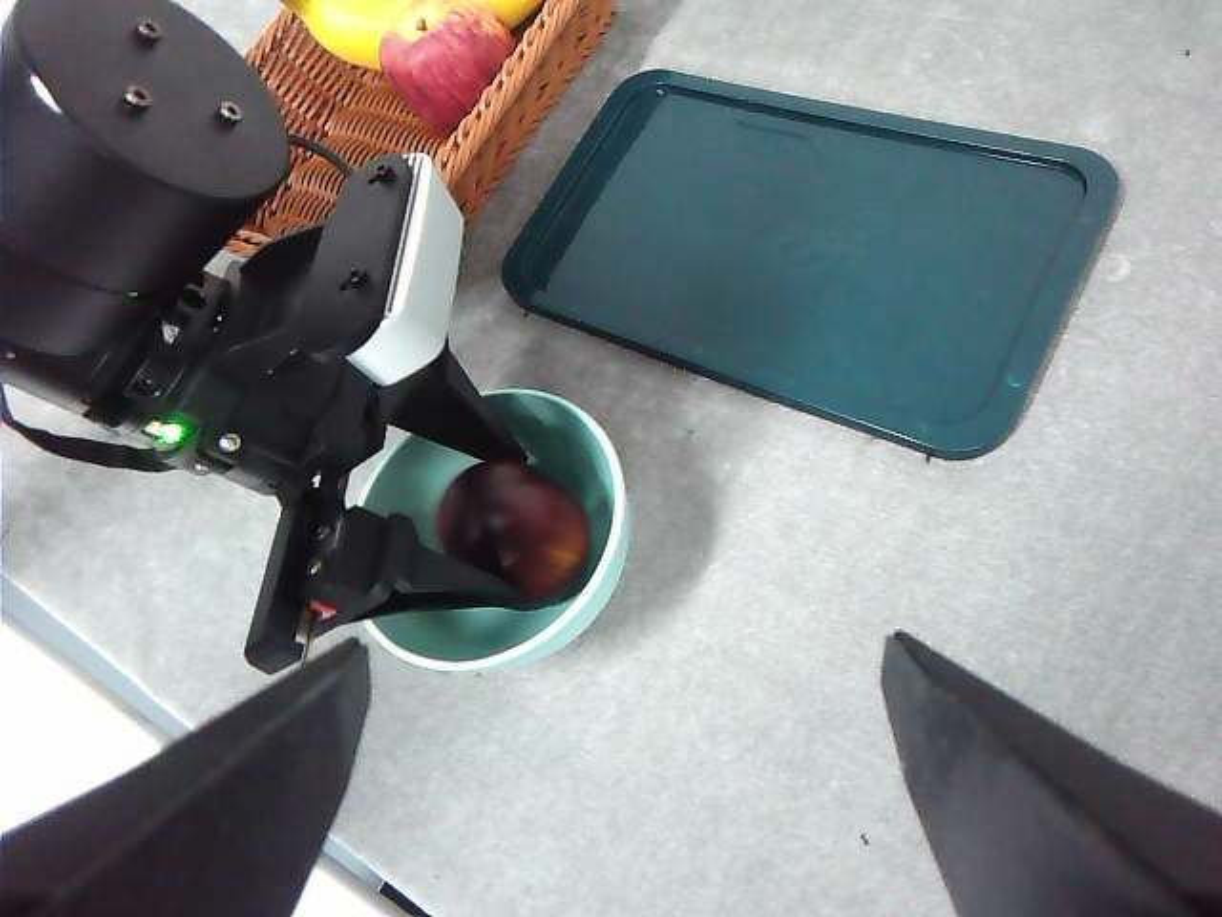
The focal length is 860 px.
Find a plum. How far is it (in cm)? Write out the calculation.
Location: (514, 530)
Endpoints: (449, 487), (585, 565)
Span in pixels = sqrt((585 - 449)^2 + (565 - 487)^2) = 157 px
Real span ≈ 6.3 cm
Distance = focal length * real span / span in pixels = 860 * 6.3 / 157 = 34.5 cm
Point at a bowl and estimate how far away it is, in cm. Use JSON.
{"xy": [606, 480], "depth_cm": 34.0}
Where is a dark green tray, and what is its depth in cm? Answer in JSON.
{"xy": [820, 251], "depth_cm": 41.2}
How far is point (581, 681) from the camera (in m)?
0.361
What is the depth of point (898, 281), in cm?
39.3
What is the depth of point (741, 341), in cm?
40.4
